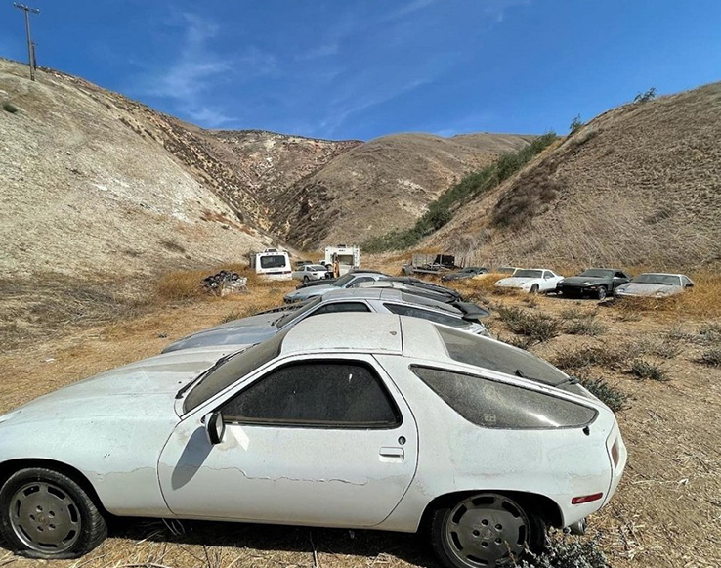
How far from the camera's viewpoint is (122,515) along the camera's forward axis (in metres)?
2.25

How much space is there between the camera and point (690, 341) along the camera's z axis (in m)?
7.63

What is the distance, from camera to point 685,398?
484 centimetres

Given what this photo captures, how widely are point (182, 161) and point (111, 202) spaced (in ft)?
52.4

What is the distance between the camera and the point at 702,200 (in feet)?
72.6

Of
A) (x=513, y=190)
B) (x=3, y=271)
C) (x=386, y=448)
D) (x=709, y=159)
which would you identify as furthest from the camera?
(x=513, y=190)

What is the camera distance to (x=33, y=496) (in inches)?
88.8

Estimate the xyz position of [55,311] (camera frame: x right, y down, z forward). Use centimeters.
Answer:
(-832, 75, 977)

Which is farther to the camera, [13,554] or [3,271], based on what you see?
[3,271]

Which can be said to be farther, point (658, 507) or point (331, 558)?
point (658, 507)

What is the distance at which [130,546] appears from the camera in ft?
7.71

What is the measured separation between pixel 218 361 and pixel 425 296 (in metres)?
4.80

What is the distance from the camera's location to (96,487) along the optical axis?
2194mm

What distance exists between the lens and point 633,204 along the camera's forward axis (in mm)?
24889

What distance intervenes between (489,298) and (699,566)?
1340 centimetres

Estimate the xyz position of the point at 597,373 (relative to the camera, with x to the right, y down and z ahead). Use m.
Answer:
(3.75, 1.43, 5.87)

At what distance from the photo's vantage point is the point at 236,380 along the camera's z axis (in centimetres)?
229

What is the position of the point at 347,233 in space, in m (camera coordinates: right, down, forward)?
(-1.96, -7.40, 53.39)

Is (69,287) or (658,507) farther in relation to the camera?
(69,287)

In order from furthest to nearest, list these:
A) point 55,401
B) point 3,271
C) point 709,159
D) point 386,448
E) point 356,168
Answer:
point 356,168 > point 709,159 > point 3,271 > point 55,401 > point 386,448

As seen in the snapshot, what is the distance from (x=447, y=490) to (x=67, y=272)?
17082 millimetres

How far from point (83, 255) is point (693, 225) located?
3180 cm

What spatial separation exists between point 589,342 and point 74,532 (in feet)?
28.5
